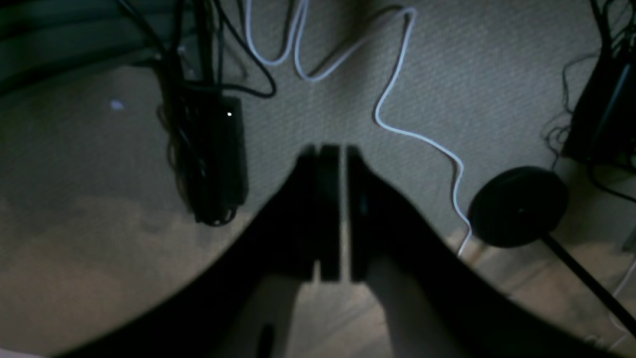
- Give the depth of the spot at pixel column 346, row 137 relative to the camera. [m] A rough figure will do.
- 0.30 m
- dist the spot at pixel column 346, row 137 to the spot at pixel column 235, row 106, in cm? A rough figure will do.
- 10 cm
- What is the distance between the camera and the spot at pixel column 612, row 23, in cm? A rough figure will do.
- 27 cm
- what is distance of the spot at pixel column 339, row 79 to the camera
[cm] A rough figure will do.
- 28 cm
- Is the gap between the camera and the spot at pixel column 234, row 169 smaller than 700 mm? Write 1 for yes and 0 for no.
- 1
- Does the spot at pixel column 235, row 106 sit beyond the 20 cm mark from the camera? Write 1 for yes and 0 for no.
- 1
